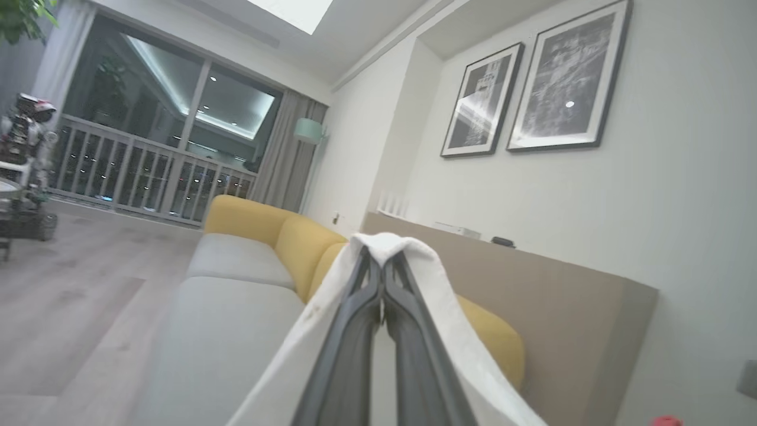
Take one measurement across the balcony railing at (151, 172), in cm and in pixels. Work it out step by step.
True span ~ 77.9 cm
Opposite edges: (140, 213), (160, 143)
Apparent span = sqrt((160 - 140)**2 + (213 - 143)**2) = 73 px
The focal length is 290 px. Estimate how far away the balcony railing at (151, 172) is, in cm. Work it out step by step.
Distance = focal length * true span / apparent span = 290 * 77.9 / 73 = 309.5 cm
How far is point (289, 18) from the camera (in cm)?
249.9
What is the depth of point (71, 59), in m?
2.630
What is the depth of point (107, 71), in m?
2.857
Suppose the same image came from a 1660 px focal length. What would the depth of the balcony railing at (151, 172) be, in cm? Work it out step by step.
Distance = focal length * true span / apparent span = 1660 * 77.9 / 73 = 1771.4 cm
